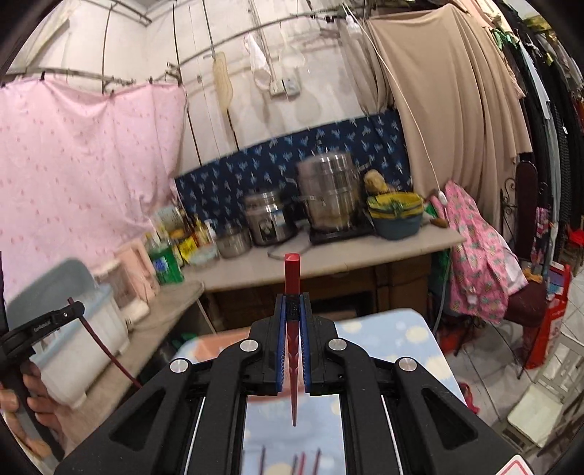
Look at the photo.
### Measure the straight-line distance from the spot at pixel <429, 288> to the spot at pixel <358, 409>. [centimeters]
About 115.5 cm.

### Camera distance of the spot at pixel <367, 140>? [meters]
About 1.115 m.

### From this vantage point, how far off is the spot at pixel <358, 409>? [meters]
About 0.044 m.

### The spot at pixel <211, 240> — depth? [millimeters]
About 1291 mm.

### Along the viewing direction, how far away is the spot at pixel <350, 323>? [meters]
About 0.534 m.

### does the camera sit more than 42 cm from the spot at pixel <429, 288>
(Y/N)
Y.

